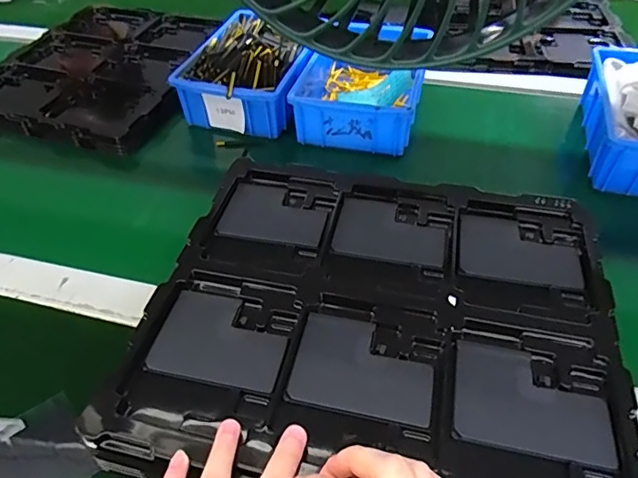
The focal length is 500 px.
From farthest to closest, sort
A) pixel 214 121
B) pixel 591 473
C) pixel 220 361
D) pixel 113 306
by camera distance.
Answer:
pixel 214 121
pixel 113 306
pixel 220 361
pixel 591 473

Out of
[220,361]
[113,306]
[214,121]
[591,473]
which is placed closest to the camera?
[591,473]

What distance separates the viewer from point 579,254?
399 millimetres

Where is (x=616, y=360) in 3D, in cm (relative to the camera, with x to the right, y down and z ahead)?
(18.9, 7.7, 32.0)

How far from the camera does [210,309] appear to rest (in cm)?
36.5

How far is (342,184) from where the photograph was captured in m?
0.455

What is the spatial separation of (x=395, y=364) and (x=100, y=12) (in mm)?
787

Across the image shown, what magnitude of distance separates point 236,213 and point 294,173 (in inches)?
2.87

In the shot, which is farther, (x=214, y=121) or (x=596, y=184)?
(x=214, y=121)

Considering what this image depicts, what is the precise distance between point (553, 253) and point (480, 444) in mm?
179

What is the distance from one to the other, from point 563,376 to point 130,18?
0.841 m

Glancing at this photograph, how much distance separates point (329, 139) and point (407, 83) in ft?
0.362

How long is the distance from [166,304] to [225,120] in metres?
0.296

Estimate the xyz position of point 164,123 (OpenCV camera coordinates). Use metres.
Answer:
(-0.196, -0.146, 0.627)

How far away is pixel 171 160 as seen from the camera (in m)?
0.609

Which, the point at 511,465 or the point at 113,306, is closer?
the point at 511,465

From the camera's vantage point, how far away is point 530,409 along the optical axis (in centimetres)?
30.8

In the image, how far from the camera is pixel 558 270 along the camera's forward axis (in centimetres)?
38.5

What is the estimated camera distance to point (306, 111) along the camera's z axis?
54.6 centimetres

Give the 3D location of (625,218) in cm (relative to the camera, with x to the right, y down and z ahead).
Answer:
(31.8, -2.1, 52.4)

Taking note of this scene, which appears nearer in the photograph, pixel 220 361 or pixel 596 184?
pixel 220 361

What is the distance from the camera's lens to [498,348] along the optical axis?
336 millimetres

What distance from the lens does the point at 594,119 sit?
1.798 feet
